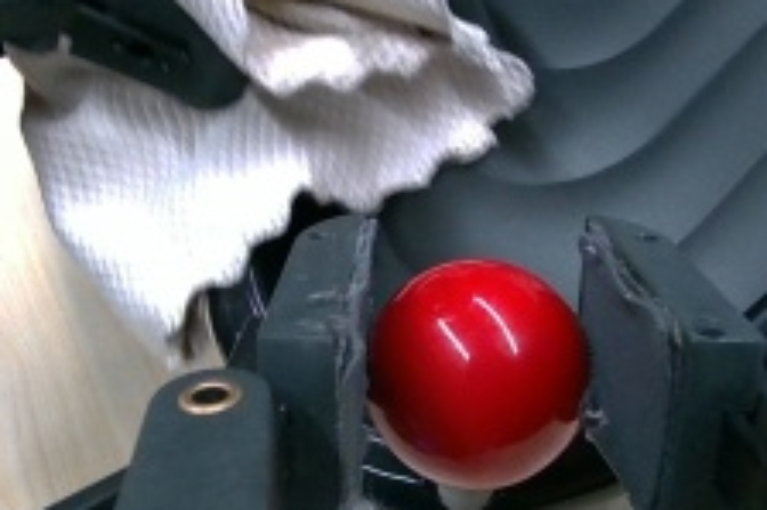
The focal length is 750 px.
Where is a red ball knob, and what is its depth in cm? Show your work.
Position in the image: (477, 371)
Endpoints: (479, 261), (479, 491)
Size in pixels = 491 - 261 = 230 px
Physical size ~ 2.6 cm
Distance = focal length * physical size / size in pixels = 750 * 2.6 / 230 = 8.5 cm
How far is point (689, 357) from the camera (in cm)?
6.8
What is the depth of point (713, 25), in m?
0.147
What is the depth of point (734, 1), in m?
0.147
